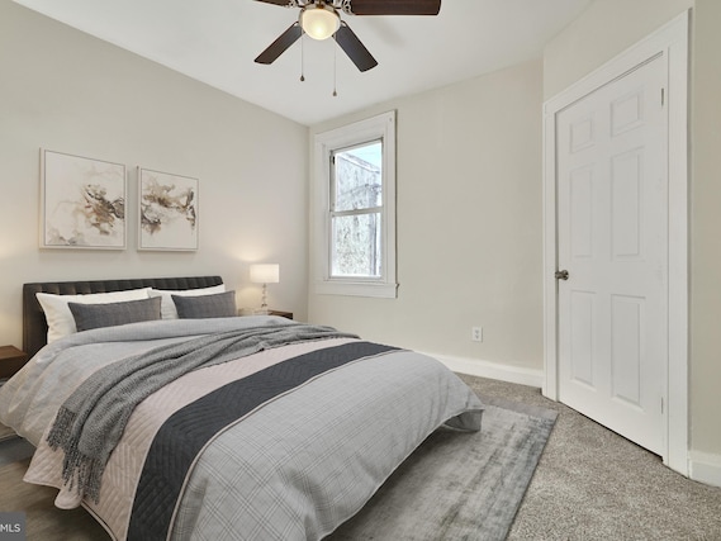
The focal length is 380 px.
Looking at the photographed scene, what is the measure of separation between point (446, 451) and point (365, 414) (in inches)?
32.9

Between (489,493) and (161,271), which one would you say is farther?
(161,271)

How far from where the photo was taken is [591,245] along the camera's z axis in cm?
259

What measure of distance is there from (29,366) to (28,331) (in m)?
0.67

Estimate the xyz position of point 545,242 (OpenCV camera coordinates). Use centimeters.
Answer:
(141, -21, 298)

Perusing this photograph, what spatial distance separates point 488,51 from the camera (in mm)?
3088

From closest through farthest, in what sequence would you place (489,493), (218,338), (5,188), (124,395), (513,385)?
(124,395), (489,493), (218,338), (5,188), (513,385)

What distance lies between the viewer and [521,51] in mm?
3101

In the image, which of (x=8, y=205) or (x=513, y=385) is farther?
(x=513, y=385)

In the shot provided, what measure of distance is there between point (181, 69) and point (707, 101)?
3.67 meters

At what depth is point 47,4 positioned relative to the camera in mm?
2456

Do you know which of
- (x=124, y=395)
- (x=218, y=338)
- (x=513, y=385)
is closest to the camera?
(x=124, y=395)

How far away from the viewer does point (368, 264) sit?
4.29 metres

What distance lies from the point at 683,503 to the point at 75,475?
2496 millimetres

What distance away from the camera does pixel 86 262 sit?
2797mm

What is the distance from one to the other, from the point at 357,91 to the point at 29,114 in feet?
8.74

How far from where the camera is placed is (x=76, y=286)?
2639mm

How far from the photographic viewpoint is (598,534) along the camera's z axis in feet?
4.89

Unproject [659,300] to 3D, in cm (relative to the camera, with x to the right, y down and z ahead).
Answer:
(159, 16, 210)

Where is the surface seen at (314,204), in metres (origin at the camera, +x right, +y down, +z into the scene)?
(-0.57, -0.81, 4.65)

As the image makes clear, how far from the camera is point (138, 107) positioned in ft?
10.1

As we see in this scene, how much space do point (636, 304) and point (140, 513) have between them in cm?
259

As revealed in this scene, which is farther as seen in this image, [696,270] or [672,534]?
[696,270]
